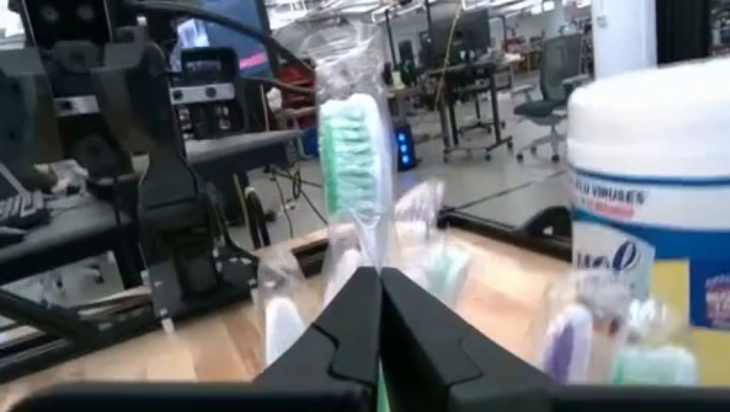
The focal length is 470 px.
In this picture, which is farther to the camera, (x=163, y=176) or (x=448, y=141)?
(x=448, y=141)

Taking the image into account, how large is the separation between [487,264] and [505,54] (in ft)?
18.157

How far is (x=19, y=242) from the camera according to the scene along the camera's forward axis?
2.680ft

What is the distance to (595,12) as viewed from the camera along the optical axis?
17.347 ft

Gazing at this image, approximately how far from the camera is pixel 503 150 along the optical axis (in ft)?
17.486

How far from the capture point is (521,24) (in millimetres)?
5605

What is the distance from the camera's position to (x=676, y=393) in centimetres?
3.7

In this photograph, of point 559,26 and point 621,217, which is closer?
point 621,217

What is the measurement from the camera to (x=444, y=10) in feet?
18.362

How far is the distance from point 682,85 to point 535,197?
365.1 centimetres

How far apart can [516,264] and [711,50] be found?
595.1 centimetres

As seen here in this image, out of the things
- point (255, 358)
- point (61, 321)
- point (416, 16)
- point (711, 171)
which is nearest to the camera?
point (711, 171)

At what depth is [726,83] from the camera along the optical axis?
0.171 meters

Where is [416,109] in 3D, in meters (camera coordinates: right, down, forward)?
(0.618, -1.170, 5.828)

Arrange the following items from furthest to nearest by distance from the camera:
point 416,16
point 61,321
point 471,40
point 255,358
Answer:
point 416,16 > point 471,40 > point 61,321 > point 255,358

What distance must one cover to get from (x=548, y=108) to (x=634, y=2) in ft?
5.579

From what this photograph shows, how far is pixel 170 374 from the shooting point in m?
0.441

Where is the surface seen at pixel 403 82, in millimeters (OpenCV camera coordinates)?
(453, -1487, 5736)

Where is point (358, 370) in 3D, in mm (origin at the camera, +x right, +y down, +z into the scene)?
(-1, 21, 61)

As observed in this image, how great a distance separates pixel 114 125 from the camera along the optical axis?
0.826ft

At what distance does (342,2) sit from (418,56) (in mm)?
1200

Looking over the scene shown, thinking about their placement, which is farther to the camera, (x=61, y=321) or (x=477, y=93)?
(x=477, y=93)

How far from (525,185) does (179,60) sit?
3.945 m
